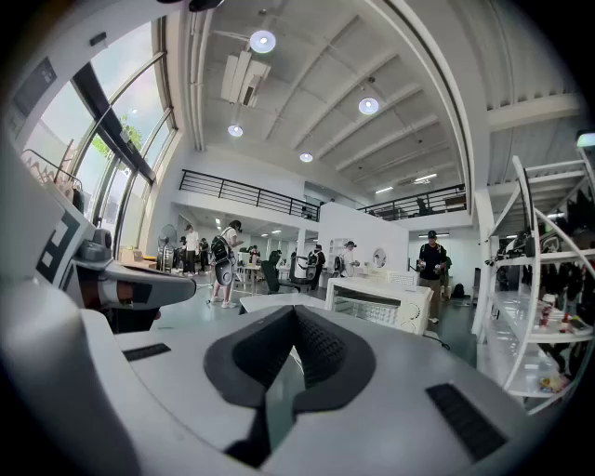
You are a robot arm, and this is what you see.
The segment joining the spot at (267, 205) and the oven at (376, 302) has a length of 5.4 m.
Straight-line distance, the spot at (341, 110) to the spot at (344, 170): 3.0 m.
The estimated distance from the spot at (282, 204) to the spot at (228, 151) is 3.2 m.
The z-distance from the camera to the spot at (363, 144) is 4.6 m.
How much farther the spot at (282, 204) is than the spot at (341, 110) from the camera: 2.2 m.
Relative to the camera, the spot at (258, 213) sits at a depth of 5.3 m.
